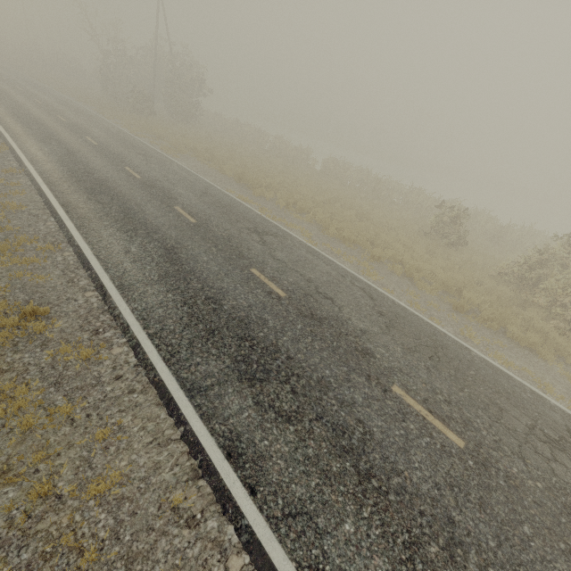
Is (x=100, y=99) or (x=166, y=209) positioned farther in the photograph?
(x=100, y=99)

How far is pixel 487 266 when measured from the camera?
14.9m

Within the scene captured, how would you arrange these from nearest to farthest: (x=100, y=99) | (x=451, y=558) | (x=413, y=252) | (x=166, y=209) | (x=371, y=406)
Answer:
(x=451, y=558) → (x=371, y=406) → (x=166, y=209) → (x=413, y=252) → (x=100, y=99)

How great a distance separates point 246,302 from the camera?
287 inches

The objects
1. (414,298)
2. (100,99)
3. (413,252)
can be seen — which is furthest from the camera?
(100,99)

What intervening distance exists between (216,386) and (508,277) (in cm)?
1493

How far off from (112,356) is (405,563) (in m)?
5.53

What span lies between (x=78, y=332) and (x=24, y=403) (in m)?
1.59

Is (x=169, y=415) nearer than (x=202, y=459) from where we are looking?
No

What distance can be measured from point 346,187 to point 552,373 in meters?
18.0

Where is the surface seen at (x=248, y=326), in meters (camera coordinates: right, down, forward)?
(-0.85, 0.93, 6.57)

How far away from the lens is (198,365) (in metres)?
5.44

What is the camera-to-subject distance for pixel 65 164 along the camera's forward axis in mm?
12508

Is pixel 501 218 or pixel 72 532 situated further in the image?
pixel 501 218

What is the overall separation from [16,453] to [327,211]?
51.1 ft

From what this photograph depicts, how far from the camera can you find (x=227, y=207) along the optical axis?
12.7 meters

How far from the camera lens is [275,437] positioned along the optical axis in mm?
4602

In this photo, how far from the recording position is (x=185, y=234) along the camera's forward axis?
9570 mm
